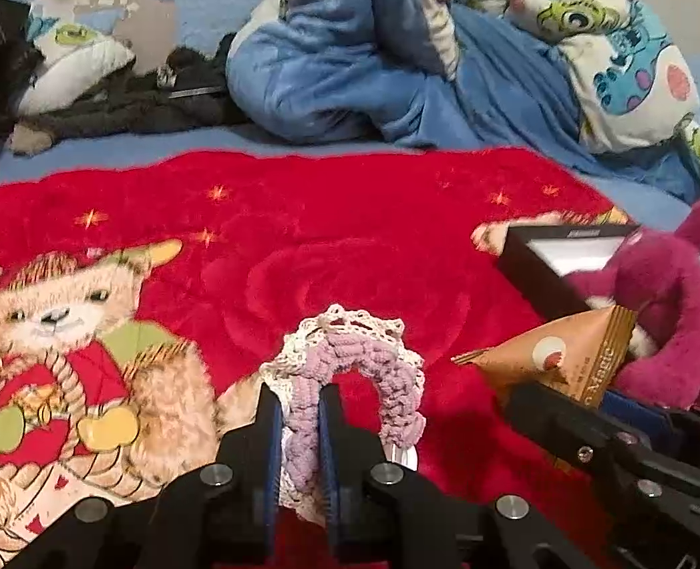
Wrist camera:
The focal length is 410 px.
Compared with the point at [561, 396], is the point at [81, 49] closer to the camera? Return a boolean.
false

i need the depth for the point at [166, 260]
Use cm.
30.0 centimeters

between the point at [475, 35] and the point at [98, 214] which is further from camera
the point at [475, 35]

